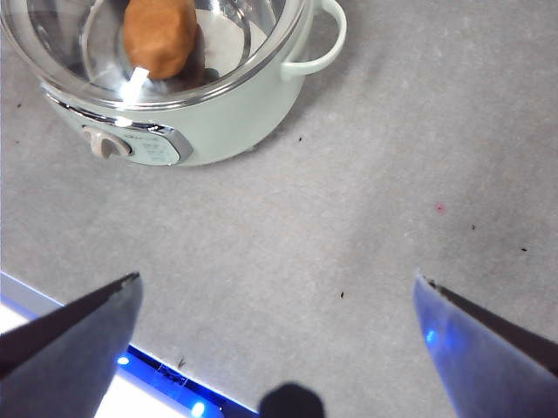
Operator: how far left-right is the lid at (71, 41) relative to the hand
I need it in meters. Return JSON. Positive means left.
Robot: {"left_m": 0.194}
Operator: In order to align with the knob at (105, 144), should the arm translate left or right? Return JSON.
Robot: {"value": "left"}
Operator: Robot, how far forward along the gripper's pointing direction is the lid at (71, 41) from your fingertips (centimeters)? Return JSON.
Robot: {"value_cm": 28.2}
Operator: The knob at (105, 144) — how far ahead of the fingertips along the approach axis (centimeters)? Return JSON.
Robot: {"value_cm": 20.9}
